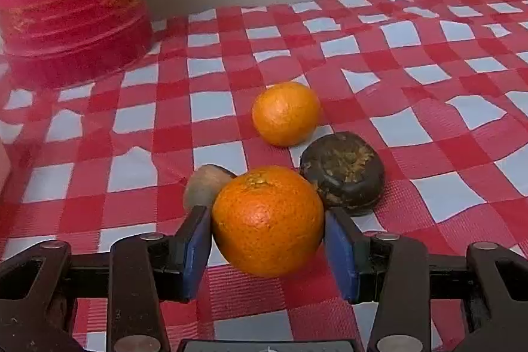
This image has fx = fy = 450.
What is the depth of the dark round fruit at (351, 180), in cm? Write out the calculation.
Physical size ≈ 4.4 cm
Edges: (318, 138), (373, 207)
Apparent size = sqrt((373 - 318)^2 + (207 - 138)^2) = 88 px
Depth = focal length * physical size / apparent size = 450 * 4.4 / 88 = 22.5 cm
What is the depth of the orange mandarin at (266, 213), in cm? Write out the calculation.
Physical size ≈ 3.5 cm
Edges: (252, 170), (287, 275)
Apparent size = sqrt((287 - 252)^2 + (275 - 170)^2) = 111 px
Depth = focal length * physical size / apparent size = 450 * 3.5 / 111 = 14.2 cm
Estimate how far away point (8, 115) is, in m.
0.32
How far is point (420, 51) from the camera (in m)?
0.35
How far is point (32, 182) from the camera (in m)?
0.25
